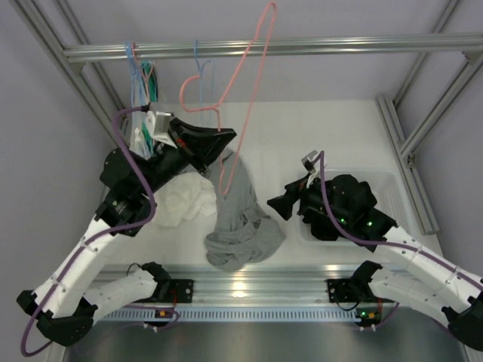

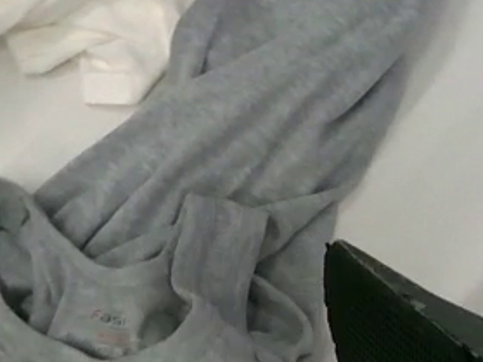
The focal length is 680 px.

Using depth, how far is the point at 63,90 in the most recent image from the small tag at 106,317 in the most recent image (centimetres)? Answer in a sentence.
I get 18.6 cm.
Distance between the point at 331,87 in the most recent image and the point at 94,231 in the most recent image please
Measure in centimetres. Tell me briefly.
Close to 16.0 cm.
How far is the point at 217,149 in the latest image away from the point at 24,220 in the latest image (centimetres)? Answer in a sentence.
It's about 12.5 cm.
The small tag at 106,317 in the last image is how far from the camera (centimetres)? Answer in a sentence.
The small tag at 106,317 in the last image sits about 34.3 cm away.
